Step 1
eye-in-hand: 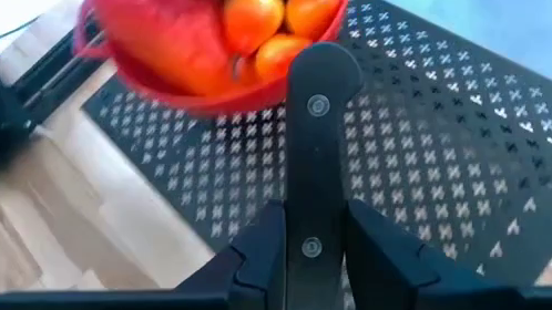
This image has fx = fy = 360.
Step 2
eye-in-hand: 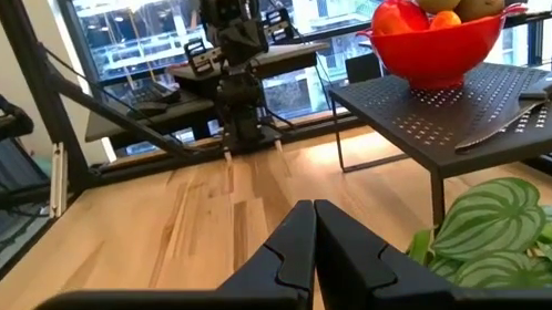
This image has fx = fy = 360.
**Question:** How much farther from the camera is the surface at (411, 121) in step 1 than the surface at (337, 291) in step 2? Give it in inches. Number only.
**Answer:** 5.7

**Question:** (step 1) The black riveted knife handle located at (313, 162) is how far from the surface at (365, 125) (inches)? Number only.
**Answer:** 5.7

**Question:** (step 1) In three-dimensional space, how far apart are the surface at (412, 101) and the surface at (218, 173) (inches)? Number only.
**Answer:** 5.3

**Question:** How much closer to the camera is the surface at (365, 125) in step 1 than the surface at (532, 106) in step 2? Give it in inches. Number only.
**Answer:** 2.3

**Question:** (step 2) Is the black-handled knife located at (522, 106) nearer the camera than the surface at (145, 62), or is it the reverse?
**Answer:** black-handled knife located at (522, 106)

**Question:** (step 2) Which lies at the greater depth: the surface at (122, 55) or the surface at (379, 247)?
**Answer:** surface at (122, 55)

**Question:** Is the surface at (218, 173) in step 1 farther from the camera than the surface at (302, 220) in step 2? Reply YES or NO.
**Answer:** YES.

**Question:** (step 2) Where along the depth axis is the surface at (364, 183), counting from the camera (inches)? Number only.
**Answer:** 20.8

